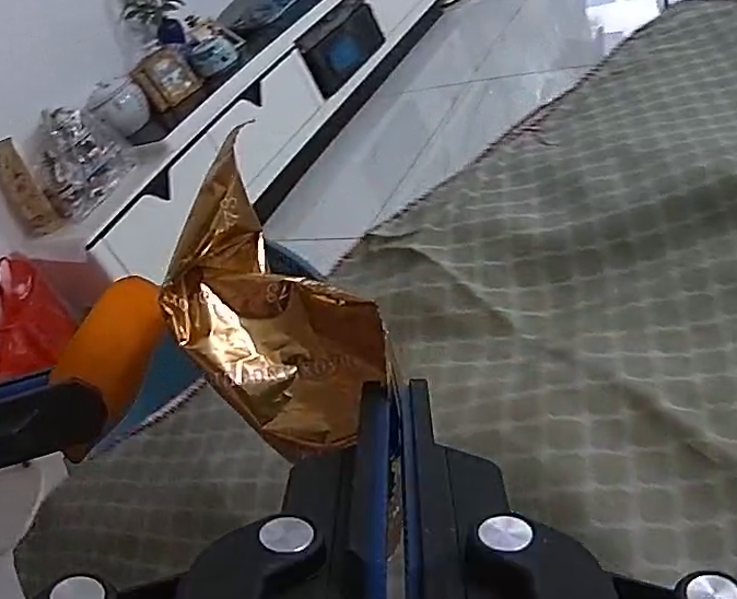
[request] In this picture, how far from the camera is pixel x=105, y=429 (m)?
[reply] Depth: 0.186m.
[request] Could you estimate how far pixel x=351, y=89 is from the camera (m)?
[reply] 2.173m or so.
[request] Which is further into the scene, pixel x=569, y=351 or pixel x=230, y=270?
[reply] Pixel x=569, y=351 is the farther one.
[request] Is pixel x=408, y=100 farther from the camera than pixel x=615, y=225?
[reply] Yes
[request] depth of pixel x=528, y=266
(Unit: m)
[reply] 0.235m, roughly.
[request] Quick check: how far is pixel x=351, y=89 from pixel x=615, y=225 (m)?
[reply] Roughly 2.064m in a straight line.
